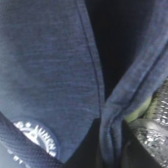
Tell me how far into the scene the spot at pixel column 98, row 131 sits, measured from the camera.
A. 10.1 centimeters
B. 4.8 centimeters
A.

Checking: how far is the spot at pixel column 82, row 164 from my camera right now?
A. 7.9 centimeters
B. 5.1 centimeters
A.

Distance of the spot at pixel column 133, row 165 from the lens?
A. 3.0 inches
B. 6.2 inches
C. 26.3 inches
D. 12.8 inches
A.

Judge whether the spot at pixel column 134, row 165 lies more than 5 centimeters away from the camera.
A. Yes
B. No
A.

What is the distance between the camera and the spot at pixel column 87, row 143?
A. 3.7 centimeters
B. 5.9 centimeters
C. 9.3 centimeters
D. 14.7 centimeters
C.

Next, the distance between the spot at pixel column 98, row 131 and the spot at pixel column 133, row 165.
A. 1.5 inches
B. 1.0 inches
B.

